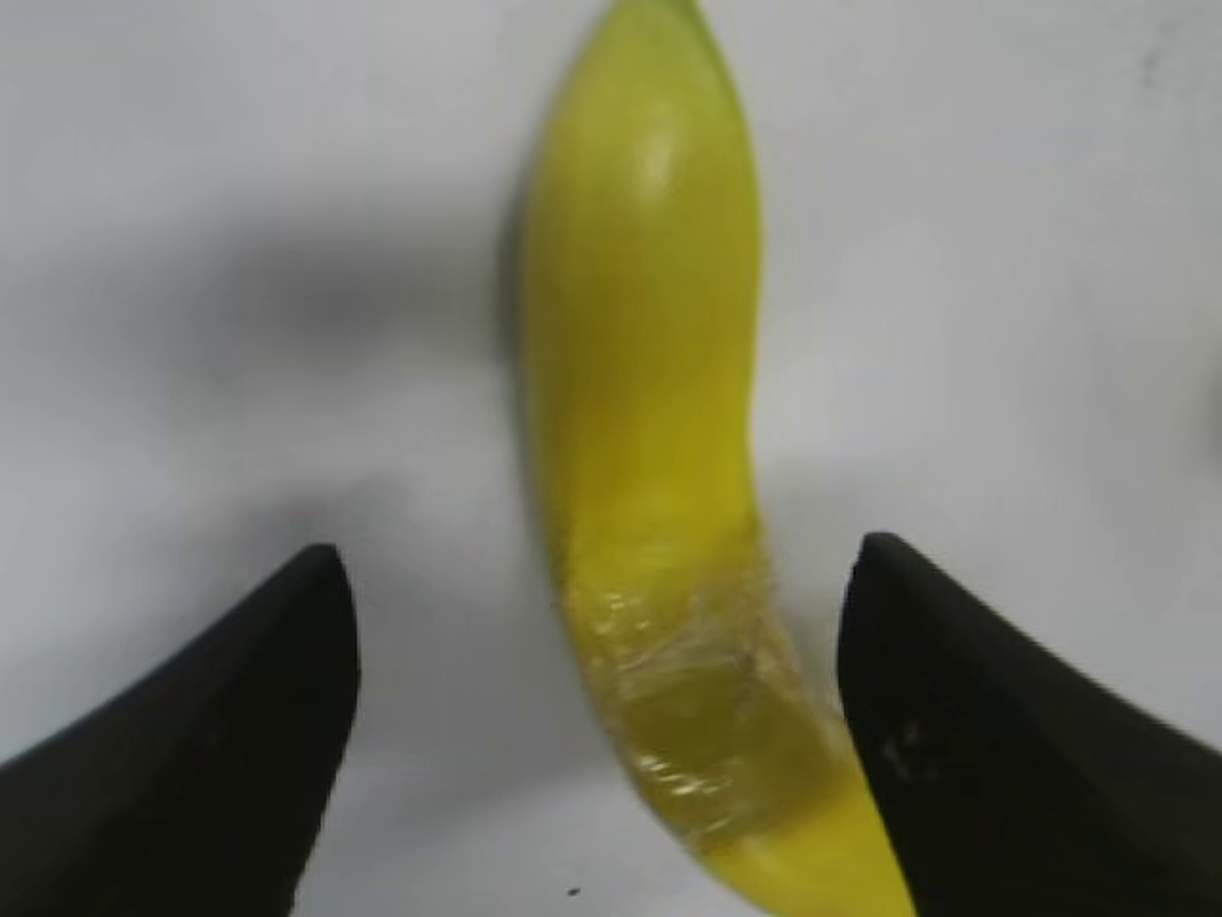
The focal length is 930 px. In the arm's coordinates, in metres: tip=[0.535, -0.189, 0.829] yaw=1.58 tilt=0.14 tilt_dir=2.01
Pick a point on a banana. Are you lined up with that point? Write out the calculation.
Banana: at (659, 514)
Spot straight below the gripper: (592, 565)
Gap right in the picture ≈ 0.010 m
Gap up in the picture ≈ 0.007 m
Picture right, in the arm's axes = (cos(yaw), sin(yaw)) = (cos(1.58), sin(1.58)) = (-0.009, 1.000)
Picture up, in the arm's axes = (-sin(yaw), cos(yaw)) = (-1.000, -0.009)
Move = gap right · picture right + gap up · picture up = 0.010 · (-0.009, 1.000) + 0.007 · (-1.000, -0.009) = (-0.007, 0.010) m
New position = tip + move = (0.535, -0.189) + (-0.007, 0.010) = (0.528, -0.179) m
Length of the move = √((-0.007)² + 0.010²) = 0.012 m
Lined up (within 0.02 m)? 0.012 < 0.02, so yes
